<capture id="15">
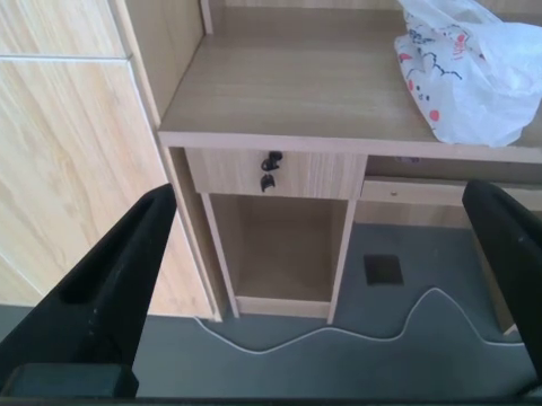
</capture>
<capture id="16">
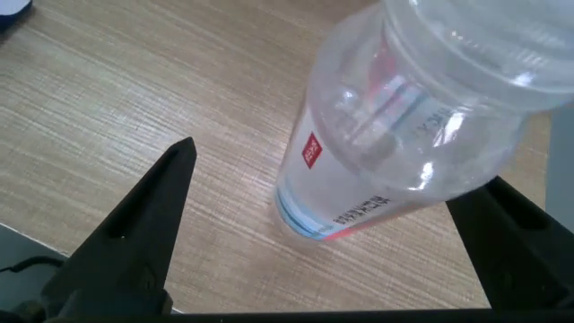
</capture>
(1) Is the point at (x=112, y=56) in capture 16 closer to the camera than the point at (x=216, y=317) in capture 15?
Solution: Yes
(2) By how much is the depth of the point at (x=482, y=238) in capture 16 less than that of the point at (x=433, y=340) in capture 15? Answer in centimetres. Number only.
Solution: 89.4
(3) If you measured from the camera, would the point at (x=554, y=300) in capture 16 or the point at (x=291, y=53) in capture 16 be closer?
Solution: point at (x=554, y=300) in capture 16
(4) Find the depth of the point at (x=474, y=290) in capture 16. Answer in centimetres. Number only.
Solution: 22.4
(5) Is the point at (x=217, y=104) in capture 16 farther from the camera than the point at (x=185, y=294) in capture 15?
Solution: No
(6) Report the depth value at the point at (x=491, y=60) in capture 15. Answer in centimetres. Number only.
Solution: 42.4
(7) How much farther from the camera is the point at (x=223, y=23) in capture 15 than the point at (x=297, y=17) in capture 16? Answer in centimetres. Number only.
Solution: 47.0
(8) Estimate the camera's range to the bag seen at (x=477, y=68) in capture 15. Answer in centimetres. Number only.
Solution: 44.3
